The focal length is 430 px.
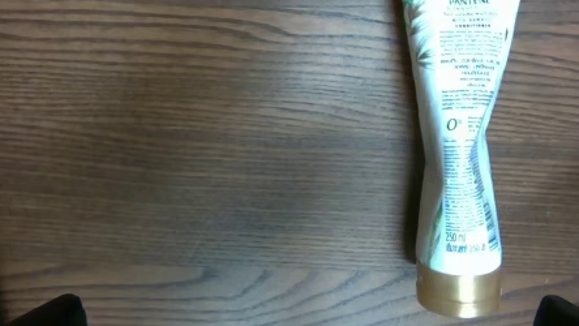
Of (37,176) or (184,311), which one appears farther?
(184,311)

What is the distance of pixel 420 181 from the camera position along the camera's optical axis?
26.9 centimetres

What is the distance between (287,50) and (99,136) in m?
0.12

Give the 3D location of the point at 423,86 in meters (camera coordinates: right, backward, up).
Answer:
(0.074, -0.232, 0.042)

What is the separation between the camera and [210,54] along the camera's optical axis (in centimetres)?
25.0

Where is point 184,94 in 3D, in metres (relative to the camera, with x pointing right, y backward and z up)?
(-0.062, -0.255, 0.041)

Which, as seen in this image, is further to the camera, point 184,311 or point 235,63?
point 184,311

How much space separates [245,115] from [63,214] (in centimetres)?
13.3

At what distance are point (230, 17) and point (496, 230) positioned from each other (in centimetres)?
19.2

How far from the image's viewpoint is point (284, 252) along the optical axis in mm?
278

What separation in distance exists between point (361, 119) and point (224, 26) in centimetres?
9.7

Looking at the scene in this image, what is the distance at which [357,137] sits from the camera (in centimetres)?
26.1

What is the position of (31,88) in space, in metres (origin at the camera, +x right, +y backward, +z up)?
(-0.152, -0.253, 0.044)

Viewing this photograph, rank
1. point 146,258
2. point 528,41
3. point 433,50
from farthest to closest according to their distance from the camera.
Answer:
point 146,258
point 528,41
point 433,50

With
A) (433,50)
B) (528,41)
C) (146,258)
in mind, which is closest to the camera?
(433,50)

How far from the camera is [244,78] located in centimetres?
25.3

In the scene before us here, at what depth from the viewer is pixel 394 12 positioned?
0.24 m

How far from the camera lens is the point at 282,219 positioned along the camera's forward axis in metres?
0.27

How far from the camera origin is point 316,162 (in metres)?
0.27

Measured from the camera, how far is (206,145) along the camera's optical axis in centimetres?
26.2

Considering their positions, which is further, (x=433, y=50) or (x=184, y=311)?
(x=184, y=311)

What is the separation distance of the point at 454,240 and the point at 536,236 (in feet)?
0.29

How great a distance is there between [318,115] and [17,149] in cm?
18.5
